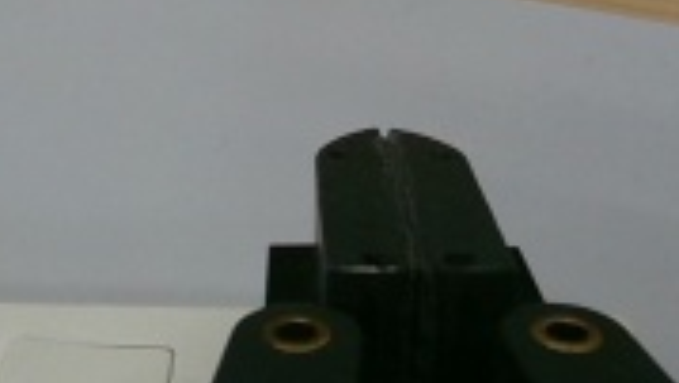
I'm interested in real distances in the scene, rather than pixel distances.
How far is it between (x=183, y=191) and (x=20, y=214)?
3.8 cm

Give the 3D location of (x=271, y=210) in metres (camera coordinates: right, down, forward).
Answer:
(-0.016, 0.004, 0.189)

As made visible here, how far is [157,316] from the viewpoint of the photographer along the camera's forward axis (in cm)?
14.5

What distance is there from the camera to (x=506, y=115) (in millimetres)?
205

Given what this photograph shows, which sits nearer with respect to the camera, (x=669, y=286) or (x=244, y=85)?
(x=669, y=286)

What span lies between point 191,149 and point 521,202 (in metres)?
0.08

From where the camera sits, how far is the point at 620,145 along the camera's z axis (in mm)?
197

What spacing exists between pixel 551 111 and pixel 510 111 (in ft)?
0.03

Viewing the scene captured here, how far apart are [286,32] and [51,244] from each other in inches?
3.40

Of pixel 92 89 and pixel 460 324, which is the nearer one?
pixel 460 324

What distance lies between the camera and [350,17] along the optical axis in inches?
9.07

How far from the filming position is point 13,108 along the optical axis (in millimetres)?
212

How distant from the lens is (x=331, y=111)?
208 mm

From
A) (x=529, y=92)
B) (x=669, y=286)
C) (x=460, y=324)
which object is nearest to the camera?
(x=460, y=324)

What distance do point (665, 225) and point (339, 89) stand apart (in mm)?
84

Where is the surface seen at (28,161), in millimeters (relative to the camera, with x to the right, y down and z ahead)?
(-77, -8, 201)

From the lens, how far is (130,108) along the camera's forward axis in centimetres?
21.1

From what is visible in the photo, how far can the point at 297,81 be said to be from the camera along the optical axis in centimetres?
21.5

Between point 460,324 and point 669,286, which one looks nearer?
point 460,324

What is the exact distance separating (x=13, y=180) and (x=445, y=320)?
0.492 ft

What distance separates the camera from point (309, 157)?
0.20 metres

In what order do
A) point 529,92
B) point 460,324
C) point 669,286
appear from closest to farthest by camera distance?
point 460,324 → point 669,286 → point 529,92

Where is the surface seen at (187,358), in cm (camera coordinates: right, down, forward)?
(-2.6, 2.8, 13.9)
